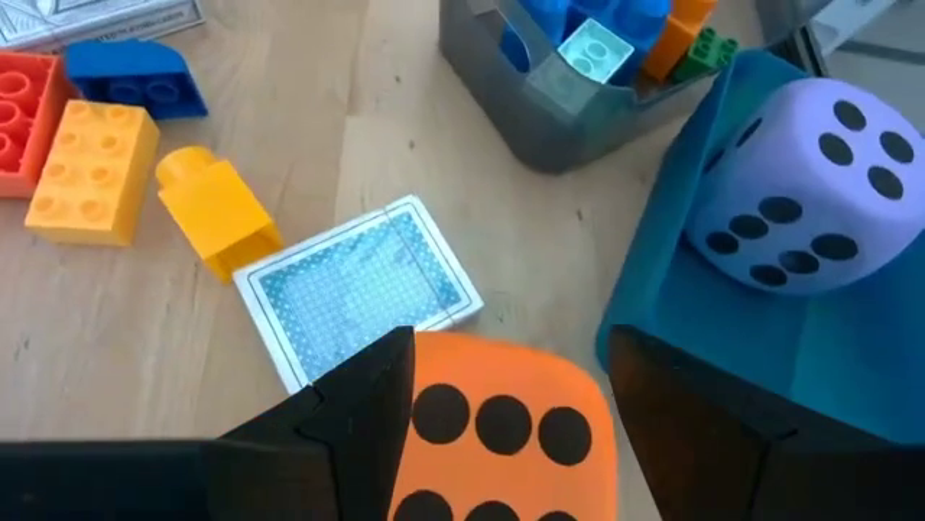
Operator: If the photo were rotated a quarter turn clockwise, would the purple die at column 810, row 188 end up nearer the bottom or top?
Robot: bottom
Operator: If you ran a tape measure from the lens to each object, which of the orange spotted die at column 497, row 420 or the blue-backed card at column 362, row 290 would give the larger reading?
Robot: the blue-backed card
Operator: If they were exactly equal in size, which would fill less of the frame: the orange spotted die at column 497, row 420 or the blue-backed card at column 362, row 290?
Robot: the blue-backed card
Operator: If this photo were printed on thin paper and held up to a light, would the purple die at column 810, row 188 look to the right or left of the blue-backed card at column 362, row 290 when seen from the back?
Robot: left
Operator: If someone slid the blue-backed card at column 362, row 290 farther out on the gripper's same side, would it move right or left as seen by the camera?
Robot: left
